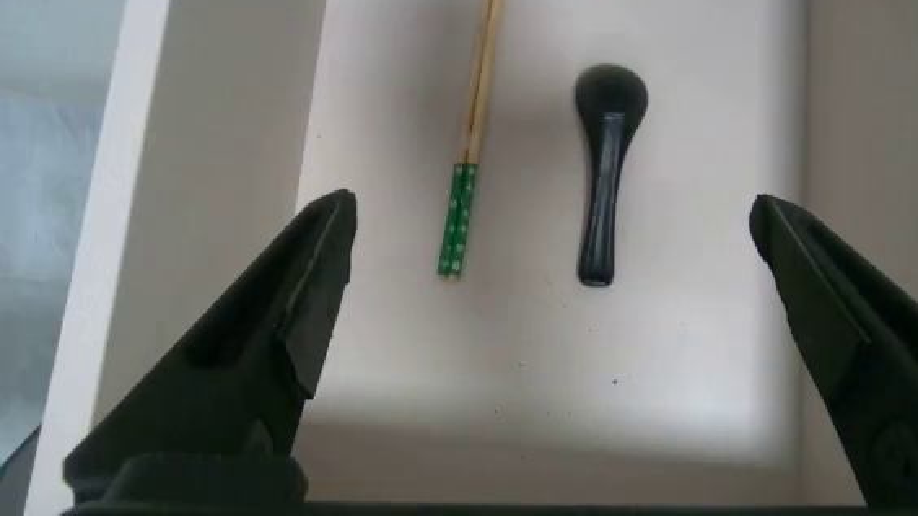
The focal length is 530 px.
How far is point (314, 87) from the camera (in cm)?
34.4
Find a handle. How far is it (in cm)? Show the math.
Position in the image: (598, 241)
Opposite edges: (594, 286), (608, 114)
Apparent span = sqrt((608 - 594)^2 + (286 - 114)^2) = 173 px
Actual span ≈ 10.4 cm
Distance = focal length * actual span / apparent span = 530 * 10.4 / 173 = 31.9 cm
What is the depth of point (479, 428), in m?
0.33
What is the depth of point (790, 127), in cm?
32.7
